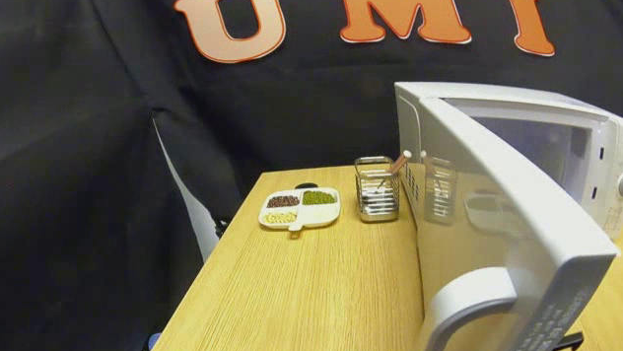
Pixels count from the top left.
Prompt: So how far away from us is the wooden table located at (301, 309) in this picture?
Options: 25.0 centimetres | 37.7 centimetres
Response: 37.7 centimetres

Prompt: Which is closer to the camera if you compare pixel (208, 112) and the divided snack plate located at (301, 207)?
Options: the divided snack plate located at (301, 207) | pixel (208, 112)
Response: the divided snack plate located at (301, 207)

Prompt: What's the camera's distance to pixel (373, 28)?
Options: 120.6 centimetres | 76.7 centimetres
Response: 76.7 centimetres

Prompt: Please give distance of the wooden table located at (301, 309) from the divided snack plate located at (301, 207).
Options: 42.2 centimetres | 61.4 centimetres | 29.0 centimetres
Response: 29.0 centimetres

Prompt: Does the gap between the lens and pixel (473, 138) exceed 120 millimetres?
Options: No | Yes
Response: Yes

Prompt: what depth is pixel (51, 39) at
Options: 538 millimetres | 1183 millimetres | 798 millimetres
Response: 538 millimetres

